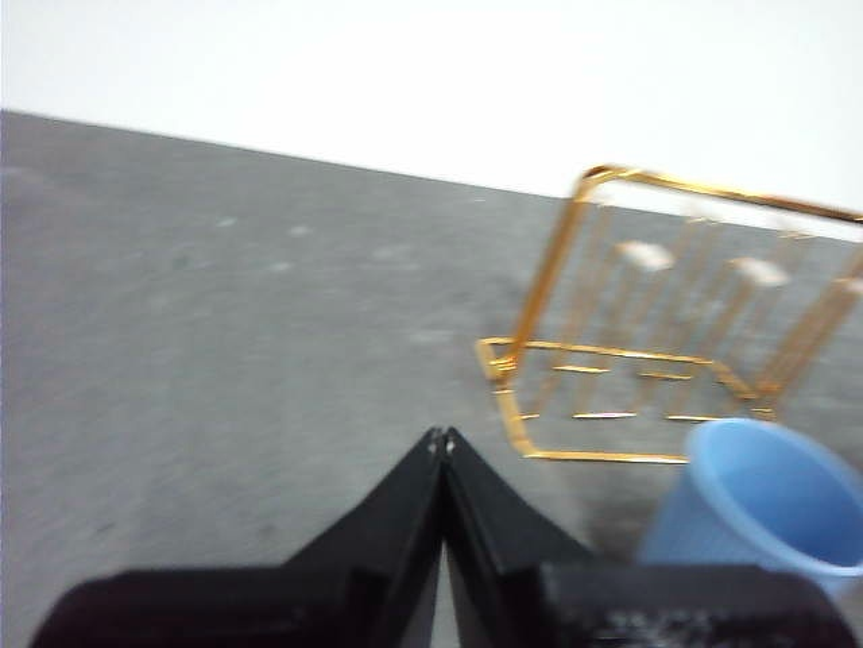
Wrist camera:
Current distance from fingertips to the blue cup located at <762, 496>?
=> 240 mm away.
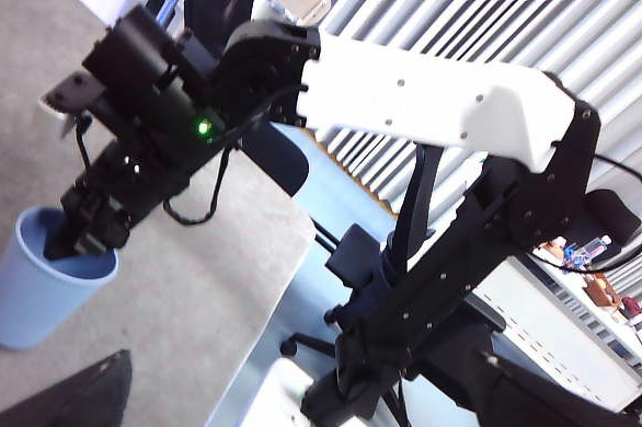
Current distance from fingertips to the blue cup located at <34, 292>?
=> 318 mm away.
